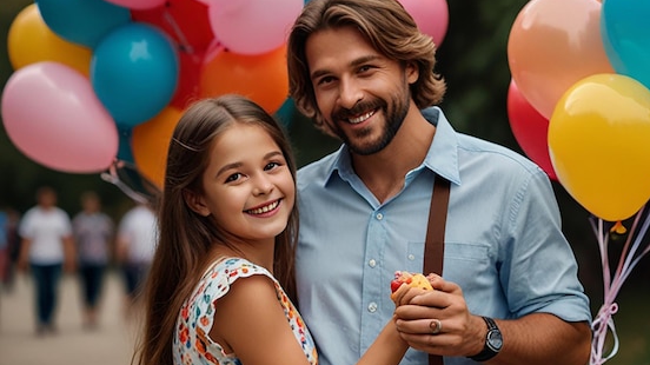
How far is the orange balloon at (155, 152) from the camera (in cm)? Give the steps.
Opposite edges: (171, 106), (150, 183)
Physical size ≈ 32.4 cm
Size in pixels = √((171 − 150)² + (183 − 106)²) = 80 px
Focal length ≈ 980 px
Distance from the camera = focal length × physical size ÷ size in pixels = 980 × 32.4 ÷ 80 = 396.9 cm
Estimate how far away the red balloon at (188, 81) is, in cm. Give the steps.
Opposite edges: (193, 53), (182, 109)
Physical size ≈ 23.8 cm
Size in pixels = √((193 − 182)² + (109 − 53)²) = 57 px
Distance from the camera = focal length × physical size ÷ size in pixels = 980 × 23.8 ÷ 57 = 409.2 cm
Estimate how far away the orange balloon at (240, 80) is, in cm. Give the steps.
Opposite edges: (200, 80), (288, 80)
Physical size ≈ 34.6 cm
Size in pixels = 288 − 200 = 88 px
Distance from the camera = focal length × physical size ÷ size in pixels = 980 × 34.6 ÷ 88 = 385.3 cm
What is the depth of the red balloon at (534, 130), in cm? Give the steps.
Opposite edges: (509, 85), (556, 178)
Physical size ≈ 37.1 cm
Size in pixels = √((556 − 509)² + (178 − 85)²) = 104 px
Distance from the camera = focal length × physical size ÷ size in pixels = 980 × 37.1 ÷ 104 = 349.6 cm
